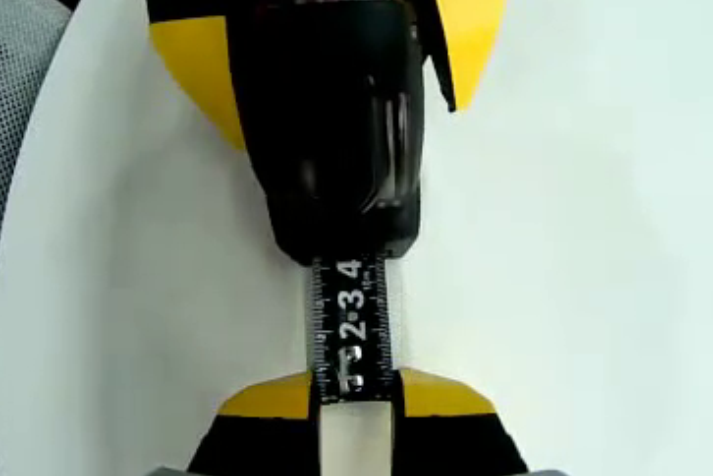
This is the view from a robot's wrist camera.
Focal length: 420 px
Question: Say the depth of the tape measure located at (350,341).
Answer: 119 millimetres

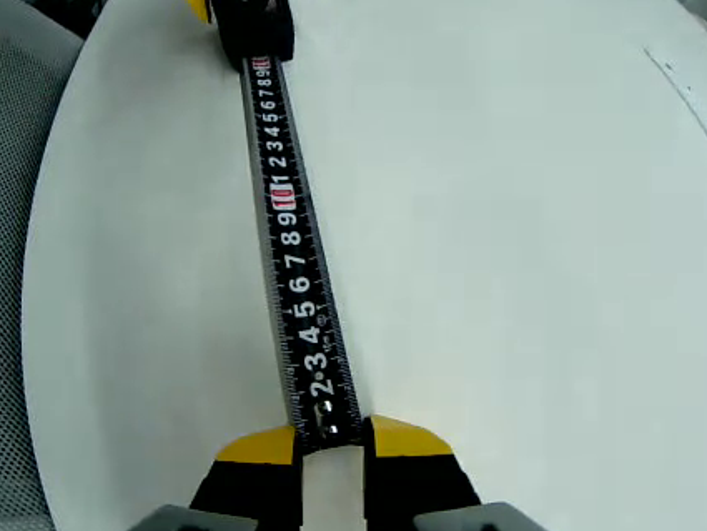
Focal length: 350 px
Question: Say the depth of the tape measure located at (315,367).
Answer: 121 millimetres

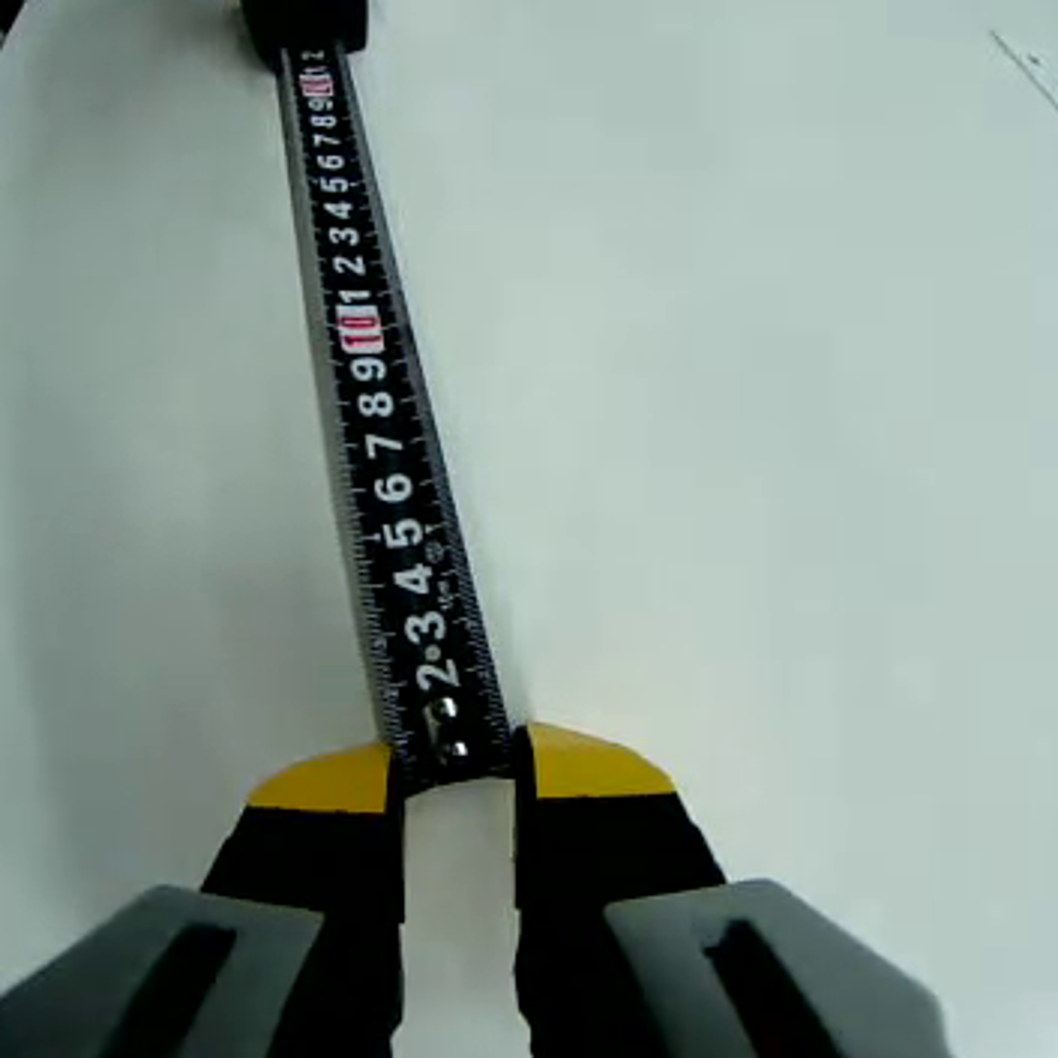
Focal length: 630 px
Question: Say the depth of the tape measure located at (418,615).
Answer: 121 millimetres

